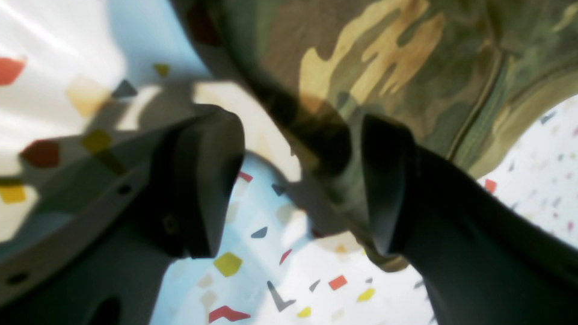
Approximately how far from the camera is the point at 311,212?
14.3cm

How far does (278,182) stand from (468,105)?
9.1cm

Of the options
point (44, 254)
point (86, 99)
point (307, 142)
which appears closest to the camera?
point (44, 254)

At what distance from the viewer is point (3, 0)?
71mm

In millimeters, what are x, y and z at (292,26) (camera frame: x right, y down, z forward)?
(1, -44, 104)

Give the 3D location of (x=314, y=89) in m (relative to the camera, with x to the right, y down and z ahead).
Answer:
(0.009, -0.026, 0.116)

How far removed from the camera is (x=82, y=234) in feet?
0.211

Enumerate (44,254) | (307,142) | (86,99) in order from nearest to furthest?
1. (44,254)
2. (86,99)
3. (307,142)

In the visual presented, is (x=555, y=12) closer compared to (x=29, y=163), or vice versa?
(x=29, y=163)

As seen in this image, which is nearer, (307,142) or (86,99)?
(86,99)

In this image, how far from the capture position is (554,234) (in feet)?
0.916

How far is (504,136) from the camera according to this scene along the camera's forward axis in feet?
0.579

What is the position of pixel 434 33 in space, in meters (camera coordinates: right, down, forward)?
(0.060, -0.053, 0.133)

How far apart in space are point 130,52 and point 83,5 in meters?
0.015

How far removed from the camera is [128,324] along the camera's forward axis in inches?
3.00

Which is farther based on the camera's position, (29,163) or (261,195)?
(261,195)

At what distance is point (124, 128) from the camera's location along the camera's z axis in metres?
0.097

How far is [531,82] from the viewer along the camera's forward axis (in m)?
0.171

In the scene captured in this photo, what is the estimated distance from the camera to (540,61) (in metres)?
0.169

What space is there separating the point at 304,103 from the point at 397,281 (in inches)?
5.29

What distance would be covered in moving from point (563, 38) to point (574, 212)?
184 mm

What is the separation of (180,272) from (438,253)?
92 millimetres

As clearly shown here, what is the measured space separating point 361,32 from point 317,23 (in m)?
0.020
